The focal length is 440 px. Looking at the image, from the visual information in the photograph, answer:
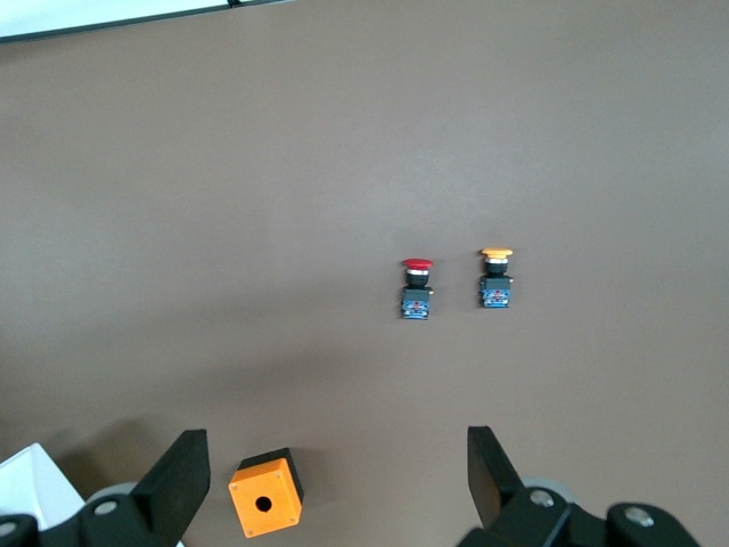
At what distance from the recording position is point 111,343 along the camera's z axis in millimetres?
608

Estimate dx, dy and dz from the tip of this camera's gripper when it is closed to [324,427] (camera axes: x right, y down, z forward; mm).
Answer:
(-50, 155, 457)

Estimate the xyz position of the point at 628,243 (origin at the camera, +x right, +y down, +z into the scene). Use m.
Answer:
(0.357, -0.044, 0.598)

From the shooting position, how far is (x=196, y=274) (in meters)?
0.60

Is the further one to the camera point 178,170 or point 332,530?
point 332,530

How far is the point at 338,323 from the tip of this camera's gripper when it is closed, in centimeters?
44.4

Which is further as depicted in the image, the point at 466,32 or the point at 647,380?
the point at 647,380

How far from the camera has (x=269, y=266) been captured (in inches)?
23.60

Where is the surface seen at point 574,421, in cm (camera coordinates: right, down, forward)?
(29.4, 20.7, 62.1)

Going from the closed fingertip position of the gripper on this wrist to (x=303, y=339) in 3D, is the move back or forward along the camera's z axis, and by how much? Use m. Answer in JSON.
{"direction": "forward", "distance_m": 0.445}

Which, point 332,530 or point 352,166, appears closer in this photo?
point 352,166

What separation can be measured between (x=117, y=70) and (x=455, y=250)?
1.660 feet

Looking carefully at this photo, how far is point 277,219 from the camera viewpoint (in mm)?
593

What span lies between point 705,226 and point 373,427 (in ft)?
1.75

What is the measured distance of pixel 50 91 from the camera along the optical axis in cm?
57.6

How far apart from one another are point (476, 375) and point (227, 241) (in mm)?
390

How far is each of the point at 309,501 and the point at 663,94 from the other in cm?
74.2

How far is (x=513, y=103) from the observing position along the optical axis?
580mm

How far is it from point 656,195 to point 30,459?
2.863 feet

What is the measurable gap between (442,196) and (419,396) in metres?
0.28

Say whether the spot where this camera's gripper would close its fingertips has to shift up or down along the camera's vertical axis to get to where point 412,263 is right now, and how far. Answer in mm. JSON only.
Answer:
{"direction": "up", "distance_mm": 75}

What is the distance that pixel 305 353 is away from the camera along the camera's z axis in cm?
61.1

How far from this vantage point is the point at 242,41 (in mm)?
571

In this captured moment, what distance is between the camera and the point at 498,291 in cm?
57.6

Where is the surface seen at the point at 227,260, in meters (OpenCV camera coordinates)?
(-0.190, -0.020, 0.598)
